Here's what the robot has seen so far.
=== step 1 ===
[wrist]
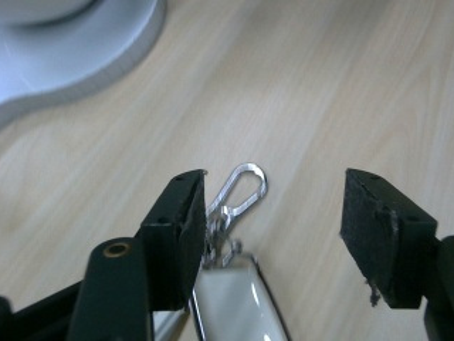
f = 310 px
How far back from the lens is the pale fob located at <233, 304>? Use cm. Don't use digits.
Sixteen centimetres

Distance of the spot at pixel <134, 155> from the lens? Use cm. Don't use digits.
Twenty centimetres

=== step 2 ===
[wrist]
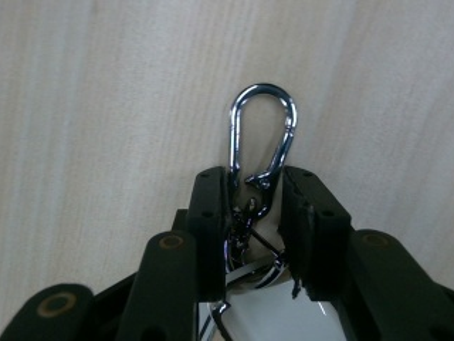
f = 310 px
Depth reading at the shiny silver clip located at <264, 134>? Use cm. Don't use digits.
Eleven centimetres

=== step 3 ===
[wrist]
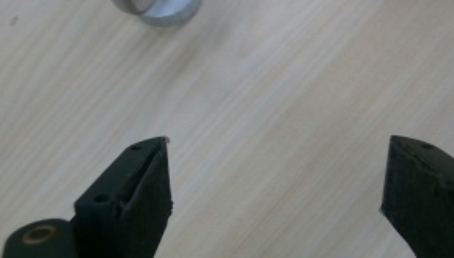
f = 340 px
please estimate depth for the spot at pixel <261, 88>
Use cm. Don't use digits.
Twenty-five centimetres

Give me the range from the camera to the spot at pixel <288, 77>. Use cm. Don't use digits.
Twenty-five centimetres

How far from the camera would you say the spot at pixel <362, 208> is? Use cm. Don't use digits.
Twenty-four centimetres

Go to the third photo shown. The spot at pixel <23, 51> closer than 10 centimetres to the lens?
No

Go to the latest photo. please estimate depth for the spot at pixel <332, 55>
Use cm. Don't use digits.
Twenty-five centimetres

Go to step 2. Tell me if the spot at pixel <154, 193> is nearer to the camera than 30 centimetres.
Yes

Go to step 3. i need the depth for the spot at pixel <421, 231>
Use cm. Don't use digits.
Eight centimetres

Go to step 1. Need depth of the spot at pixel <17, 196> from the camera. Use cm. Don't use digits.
Twenty centimetres

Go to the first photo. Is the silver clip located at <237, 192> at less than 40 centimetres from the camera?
Yes

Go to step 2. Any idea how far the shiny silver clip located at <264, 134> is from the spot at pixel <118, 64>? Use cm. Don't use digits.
Five centimetres

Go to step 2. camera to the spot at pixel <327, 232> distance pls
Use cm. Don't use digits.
Seven centimetres

